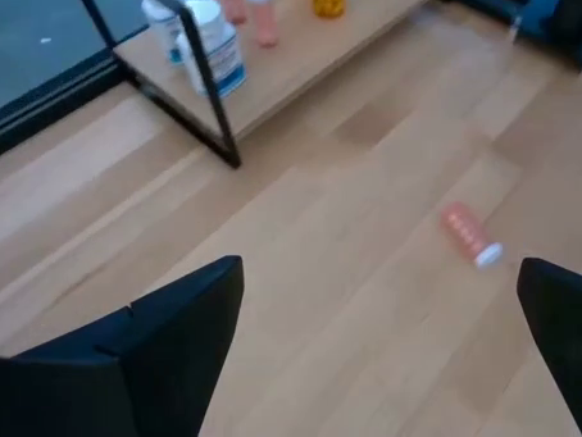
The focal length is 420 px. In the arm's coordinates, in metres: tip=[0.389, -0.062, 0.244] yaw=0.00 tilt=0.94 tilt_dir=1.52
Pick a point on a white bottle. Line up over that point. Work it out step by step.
White bottle: at (217, 31)
Spot straight below the gripper: (332, 417)
Error right in the image ≈ -0.115 m
Error up in the image ≈ 0.295 m
Image right, in the arm's axes = (cos(yaw), sin(yaw)) = (cos(0.00), sin(0.00)) = (1.000, 0.000)
Image up, in the arm's axes = (-sin(yaw), cos(yaw)) = (0.000, 1.000)
Move = error right × image right + error up × image up = -0.115 × (1.000, 0.000) + 0.295 × (0.000, 1.000) = (-0.115, 0.295) m
Goal = tip + move = (0.389, -0.062) + (-0.115, 0.295) = (0.274, 0.233) m
Distance to move = √((-0.115)² + 0.295²) = 0.317 m
Lined up before moving (within 0.02 m)? 0.317 ≥ 0.02, so no
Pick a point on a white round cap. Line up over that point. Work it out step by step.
White round cap: at (490, 255)
Spot straight below the gripper: (332, 417)
Error right in the image ≈ 0.141 m
Error up in the image ≈ 0.132 m
Image right, in the arm's axes = (cos(yaw), sin(yaw)) = (cos(0.00), sin(0.00)) = (1.000, 0.000)
Image up, in the arm's axes = (-sin(yaw), cos(yaw)) = (0.000, 1.000)
Move = error right × image right + error up × image up = 0.141 × (1.000, 0.000) + 0.132 × (0.000, 1.000) = (0.141, 0.132) m
Goal = tip + move = (0.389, -0.062) + (0.141, 0.132) = (0.530, 0.070) m
Distance to move = √(0.141² + 0.132²) = 0.193 m
Lined up before moving (within 0.02 m)? 0.193 ≥ 0.02, so no
